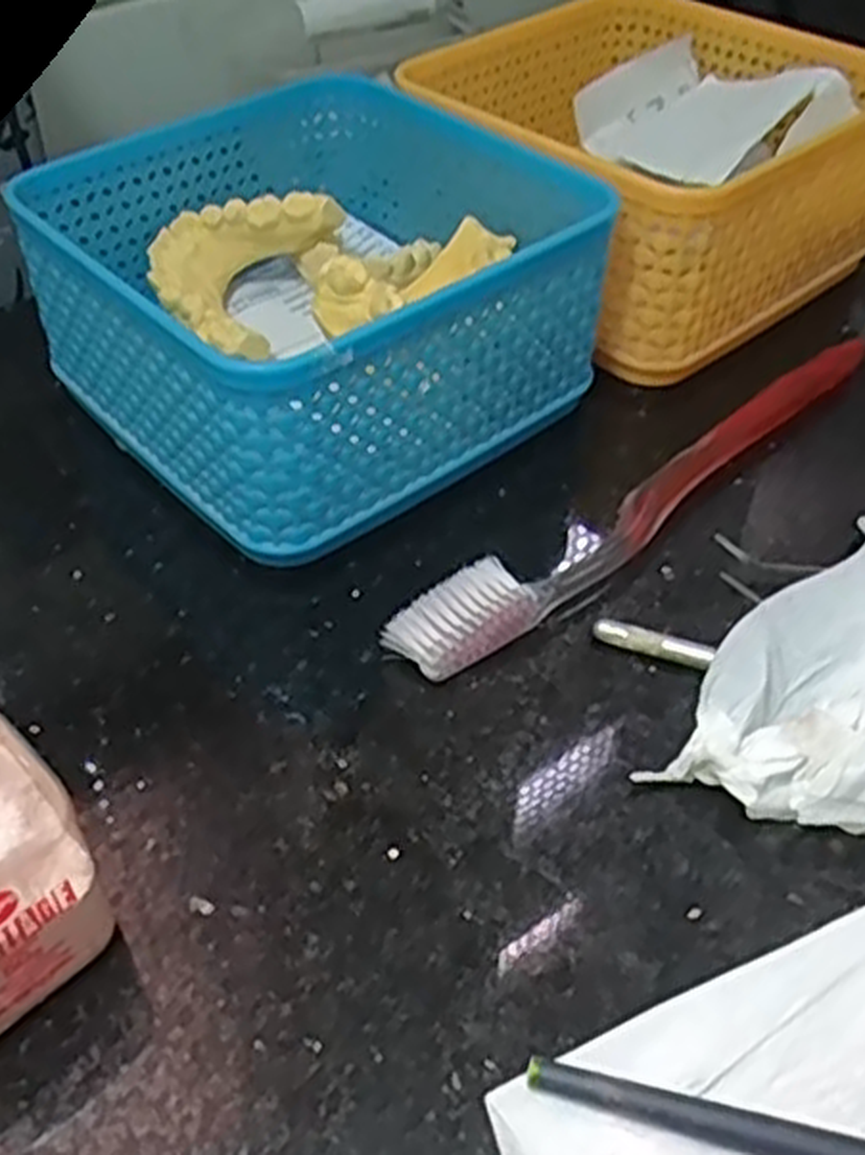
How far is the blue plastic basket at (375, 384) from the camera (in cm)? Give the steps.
Edges: (10, 218), (616, 218)
Real size ≈ 17.8 cm
Size in the image = 616 - 10 = 606 px
Focal length ≈ 1060 px
Depth = focal length × real size / size in the image = 1060 × 17.8 / 606 = 31.1 cm
